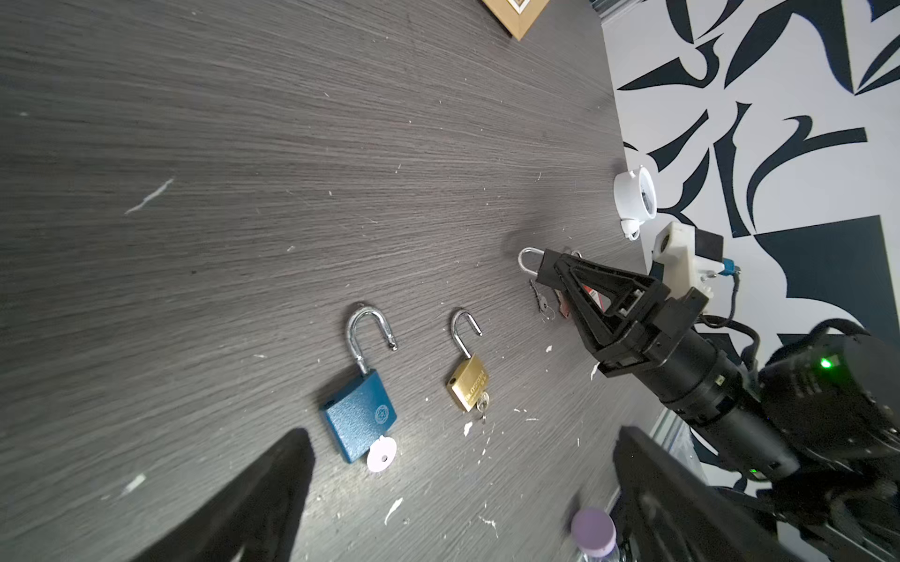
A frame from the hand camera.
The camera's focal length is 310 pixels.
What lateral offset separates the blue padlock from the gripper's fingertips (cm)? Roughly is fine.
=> Roughly 6 centimeters left for the blue padlock.
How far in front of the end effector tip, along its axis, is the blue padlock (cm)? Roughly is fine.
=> 7 centimeters more.
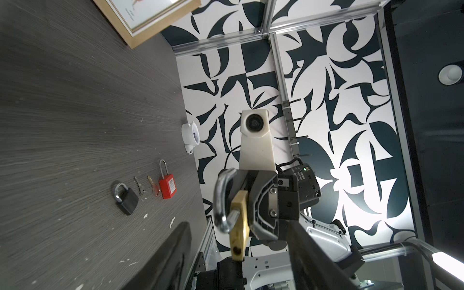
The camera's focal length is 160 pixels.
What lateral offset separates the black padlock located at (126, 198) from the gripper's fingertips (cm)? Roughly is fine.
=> Roughly 18 centimeters left for the black padlock located at (126, 198).
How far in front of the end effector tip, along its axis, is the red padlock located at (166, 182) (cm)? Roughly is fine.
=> 24 centimeters more.
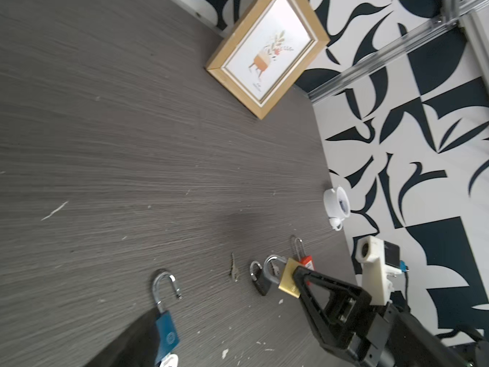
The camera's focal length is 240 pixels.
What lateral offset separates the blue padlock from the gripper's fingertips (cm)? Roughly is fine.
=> Roughly 11 centimeters left for the blue padlock.
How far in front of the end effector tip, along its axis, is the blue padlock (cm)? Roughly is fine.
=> 11 centimeters more.
